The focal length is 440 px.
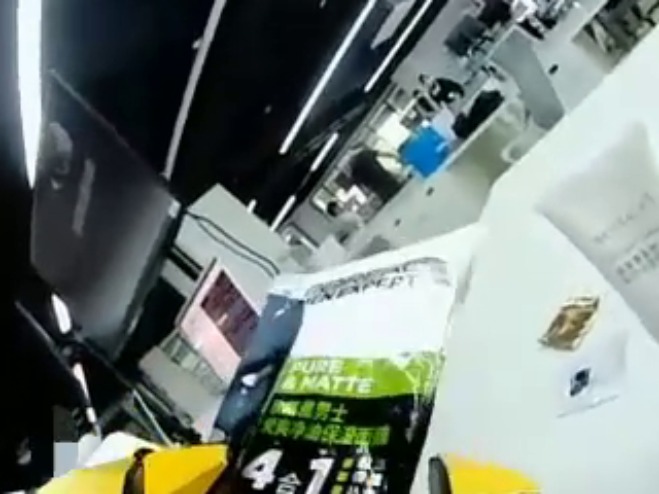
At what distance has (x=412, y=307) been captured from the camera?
149 mm

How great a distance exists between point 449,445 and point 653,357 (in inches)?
9.48

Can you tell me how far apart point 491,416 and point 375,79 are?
594.0cm

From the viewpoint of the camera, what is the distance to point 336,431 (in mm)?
133

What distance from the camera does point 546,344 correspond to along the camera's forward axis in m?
0.413

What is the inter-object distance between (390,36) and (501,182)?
5.162m

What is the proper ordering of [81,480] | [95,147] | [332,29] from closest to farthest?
[81,480], [95,147], [332,29]

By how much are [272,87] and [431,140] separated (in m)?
2.244

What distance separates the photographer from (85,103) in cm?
57.8

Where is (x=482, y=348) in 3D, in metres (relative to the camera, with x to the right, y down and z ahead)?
(0.204, 0.131, 0.538)

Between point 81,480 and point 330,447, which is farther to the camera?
point 330,447

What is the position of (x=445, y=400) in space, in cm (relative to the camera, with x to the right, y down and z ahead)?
(15.0, 19.0, 51.3)

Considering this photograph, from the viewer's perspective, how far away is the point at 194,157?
13.937 feet

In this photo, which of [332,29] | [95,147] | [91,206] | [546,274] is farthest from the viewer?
[332,29]

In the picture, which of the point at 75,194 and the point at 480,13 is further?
the point at 480,13

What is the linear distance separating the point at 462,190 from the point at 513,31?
1.477m

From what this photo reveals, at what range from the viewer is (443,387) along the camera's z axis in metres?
0.546

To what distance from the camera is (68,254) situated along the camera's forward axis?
0.811 meters

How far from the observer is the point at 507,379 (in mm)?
432

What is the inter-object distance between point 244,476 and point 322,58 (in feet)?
16.764

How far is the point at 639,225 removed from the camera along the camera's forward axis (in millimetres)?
143

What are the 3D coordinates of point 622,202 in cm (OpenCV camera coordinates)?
(11.7, -1.9, 14.4)
